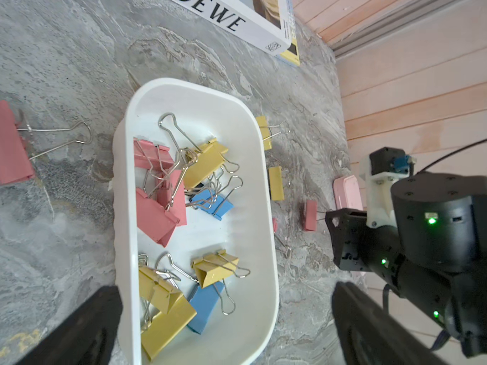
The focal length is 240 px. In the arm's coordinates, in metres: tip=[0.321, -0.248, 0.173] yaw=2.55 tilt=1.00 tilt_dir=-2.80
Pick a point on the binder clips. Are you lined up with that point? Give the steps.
Binder clips: pixel (157, 214)
Where the gripper would land, going straight down: (131, 266)
Gap right in the image ≈ 0.028 m
Gap up in the image ≈ 0.033 m
Image right, in the arm's axes = (cos(yaw), sin(yaw)) = (cos(2.55), sin(2.55)) = (-0.830, 0.558)
Image up, in the arm's axes = (-sin(yaw), cos(yaw)) = (-0.558, -0.830)
Move = gap right × image right + gap up × image up = 0.028 × (-0.830, 0.558) + 0.033 × (-0.558, -0.830) = (-0.042, -0.012) m
New position = tip + move = (0.321, -0.248) + (-0.042, -0.012) = (0.279, -0.260) m
Distance to move = √((-0.042)² + (-0.012)²) = 0.044 m
Lined up (within 0.02 m)? 0.044 ≥ 0.02, so no
